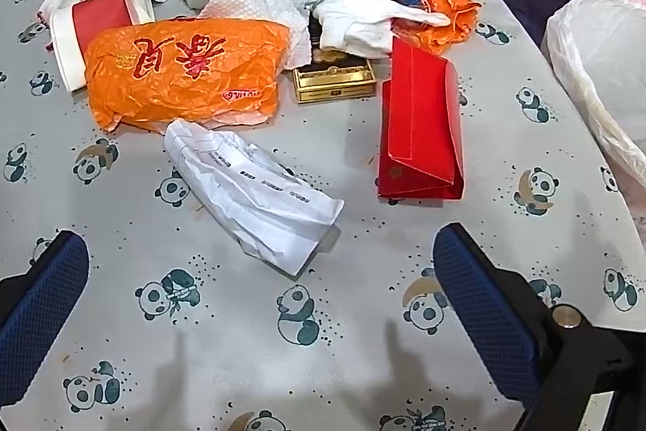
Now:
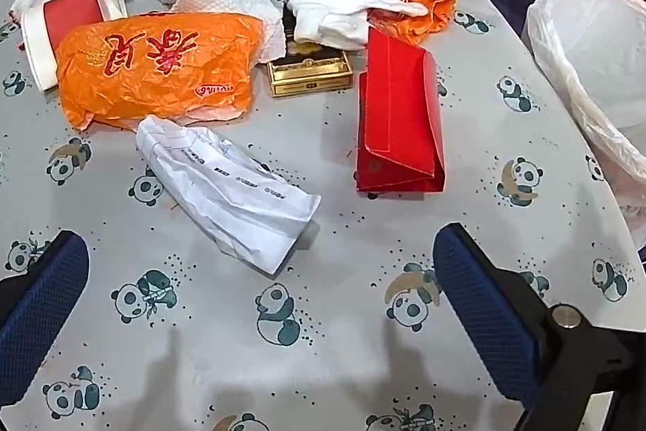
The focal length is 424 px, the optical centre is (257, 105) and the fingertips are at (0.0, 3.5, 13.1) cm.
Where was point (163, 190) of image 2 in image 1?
[189, 191]
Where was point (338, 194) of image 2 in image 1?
[360, 199]
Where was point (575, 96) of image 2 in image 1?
[592, 107]
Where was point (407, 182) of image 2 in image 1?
[427, 189]
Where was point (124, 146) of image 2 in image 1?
[151, 148]
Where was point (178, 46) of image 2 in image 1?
[206, 51]
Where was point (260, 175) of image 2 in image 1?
[285, 179]
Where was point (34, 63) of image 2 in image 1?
[62, 64]
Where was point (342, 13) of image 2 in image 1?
[367, 22]
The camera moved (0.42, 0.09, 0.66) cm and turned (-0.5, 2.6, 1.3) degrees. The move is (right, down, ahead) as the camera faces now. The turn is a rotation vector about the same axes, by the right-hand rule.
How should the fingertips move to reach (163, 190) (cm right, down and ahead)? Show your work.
Match in image 1: (189, 191)
Lens distortion: small
Corrected for the turn = (189, 191) rotated by (0.5, -2.6, -1.3) degrees = (171, 190)
Shift in x = 171 - 163 = 8 px, too small to triangulate
Depth ≈ 24.7 cm
Right of the camera ≈ -5.6 cm
Down from the camera ≈ 5.1 cm
Offset = (right, down, depth) - fingertips = (-5.6, 5.1, 24.7) - (0.0, 3.5, 13.1) = (-5.6, 1.6, 11.6) cm
If I closed now, would that point be between the fingertips? no
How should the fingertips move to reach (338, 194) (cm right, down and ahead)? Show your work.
Match in image 1: (360, 199)
Lens distortion: small
Corrected for the turn = (360, 199) rotated by (0.5, -2.6, -1.3) degrees = (342, 192)
Shift in x = 342 - 338 = 4 px, too small to triangulate
Depth ≈ 23.8 cm
Right of the camera ≈ 4.7 cm
Down from the camera ≈ 5.1 cm
Offset = (right, down, depth) - fingertips = (4.7, 5.1, 23.8) - (0.0, 3.5, 13.1) = (4.7, 1.6, 10.7) cm
If I closed now, would that point be between the fingertips? no
